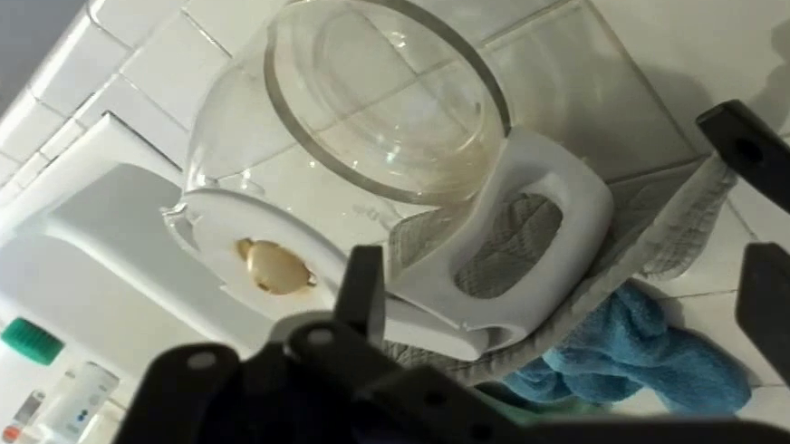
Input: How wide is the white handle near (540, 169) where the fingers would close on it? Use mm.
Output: about 49 millimeters
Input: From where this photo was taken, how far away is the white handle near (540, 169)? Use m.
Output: about 0.279 meters
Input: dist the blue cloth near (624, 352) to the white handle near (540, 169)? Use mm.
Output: about 213 millimeters
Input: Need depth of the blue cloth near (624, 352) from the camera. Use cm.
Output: about 43.9 centimeters
